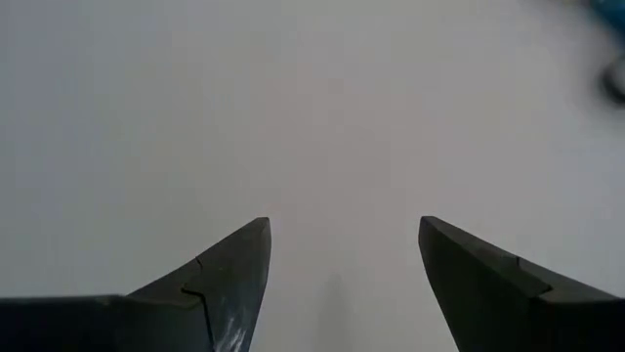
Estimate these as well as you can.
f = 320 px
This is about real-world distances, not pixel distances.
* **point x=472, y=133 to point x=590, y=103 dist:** 4 inches
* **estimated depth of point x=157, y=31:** 9 inches
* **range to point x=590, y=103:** 9 inches
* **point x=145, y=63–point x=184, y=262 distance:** 5 inches
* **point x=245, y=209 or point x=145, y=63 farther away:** point x=145, y=63
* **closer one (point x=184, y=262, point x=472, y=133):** point x=184, y=262
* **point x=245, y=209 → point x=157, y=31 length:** 6 inches
